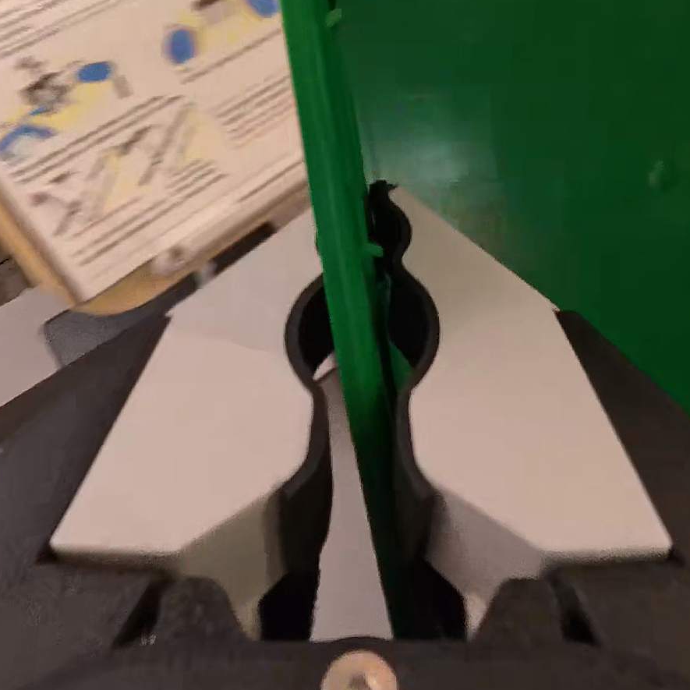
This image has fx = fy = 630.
Operator: Tell me if point column 160, row 525 is nearer to the camera than 40 mm. Return a boolean.
Robot: False
Operator: What distance is there between point column 599, row 486 and point column 525, row 148? Tell me briefly.
Robot: 132 mm
Operator: how far away is point column 437, row 36 from the camera in this shot
Tell me briefly.
Robot: 169 mm.
Operator: Would you say point column 516, row 87 or point column 599, row 486 is farther from the camera? Answer in a sentence.
Robot: I think point column 516, row 87.
Operator: Does point column 603, row 1 lie beyond 100 mm of the camera? Return a boolean.
Robot: True
Operator: I'd like the distance from the camera to point column 493, row 308. Answer in a sentence.
Robot: It's about 95 mm away.
